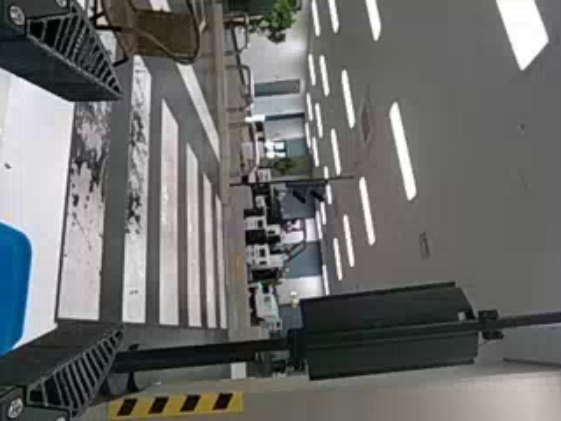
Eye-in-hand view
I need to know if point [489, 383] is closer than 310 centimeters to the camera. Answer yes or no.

Yes.

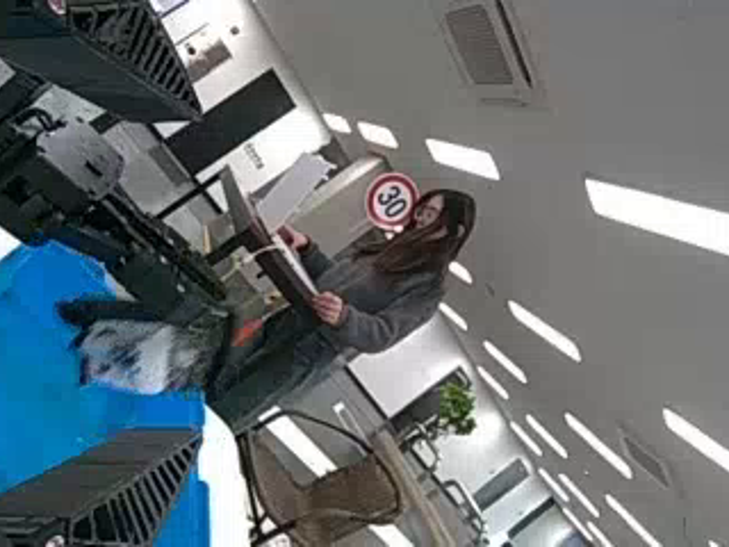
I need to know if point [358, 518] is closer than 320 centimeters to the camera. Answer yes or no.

Yes.

